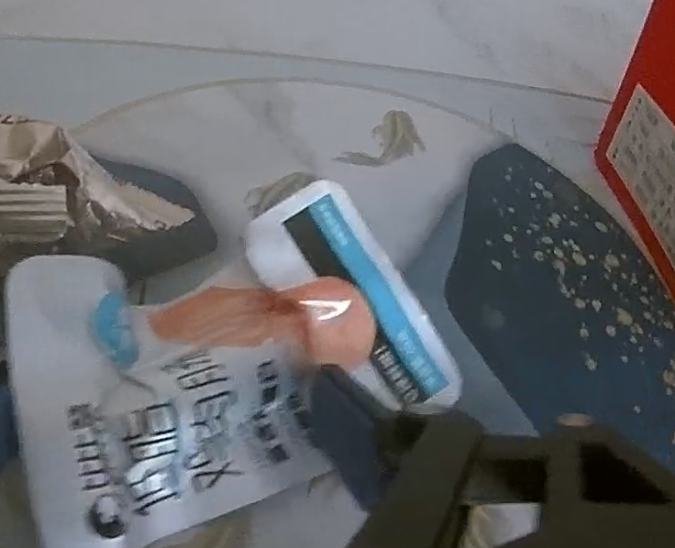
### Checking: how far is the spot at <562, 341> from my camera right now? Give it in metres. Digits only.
0.216

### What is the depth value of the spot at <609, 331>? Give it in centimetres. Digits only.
22.6

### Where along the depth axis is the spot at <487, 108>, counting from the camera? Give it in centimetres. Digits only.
31.5

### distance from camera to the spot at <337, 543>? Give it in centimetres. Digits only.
14.6

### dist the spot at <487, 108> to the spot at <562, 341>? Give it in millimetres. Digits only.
139

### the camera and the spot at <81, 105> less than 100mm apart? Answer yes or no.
No

